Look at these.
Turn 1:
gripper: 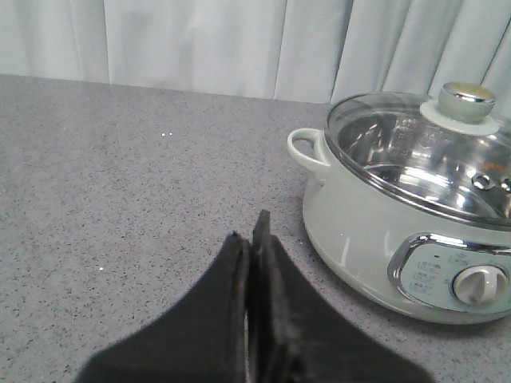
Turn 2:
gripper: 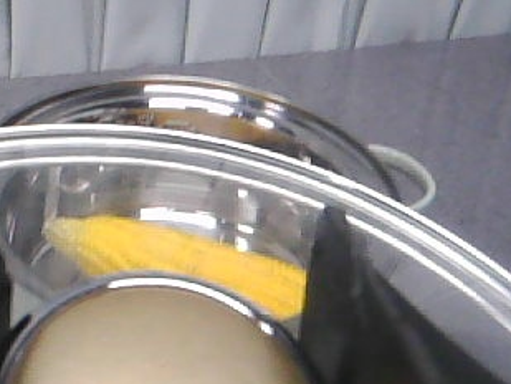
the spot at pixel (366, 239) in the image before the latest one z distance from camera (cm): 34
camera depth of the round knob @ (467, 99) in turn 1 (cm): 34
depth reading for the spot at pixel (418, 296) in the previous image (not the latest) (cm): 33
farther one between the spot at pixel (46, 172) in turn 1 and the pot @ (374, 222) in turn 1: spot at pixel (46, 172) in turn 1
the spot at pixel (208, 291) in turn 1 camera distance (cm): 8
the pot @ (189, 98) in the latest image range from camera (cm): 53
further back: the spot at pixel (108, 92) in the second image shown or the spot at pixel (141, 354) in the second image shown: spot at pixel (108, 92) in the second image shown
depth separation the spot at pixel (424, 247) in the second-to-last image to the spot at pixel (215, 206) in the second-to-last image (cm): 18
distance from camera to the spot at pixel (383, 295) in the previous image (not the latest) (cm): 35
